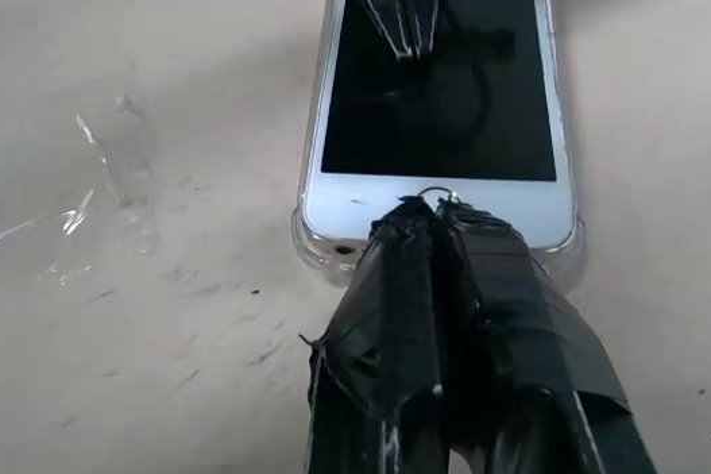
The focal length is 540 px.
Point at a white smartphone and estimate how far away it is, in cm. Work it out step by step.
Position in the image: (466, 122)
Edges: (318, 80), (555, 68)
Apparent span = √((555 − 318)² + (80 − 68)²) = 237 px
Physical span ≈ 5.6 cm
Distance = focal length × physical span / apparent span = 540 × 5.6 / 237 = 12.8 cm
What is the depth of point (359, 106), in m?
0.124
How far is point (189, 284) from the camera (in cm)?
11.3
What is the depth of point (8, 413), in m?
0.101
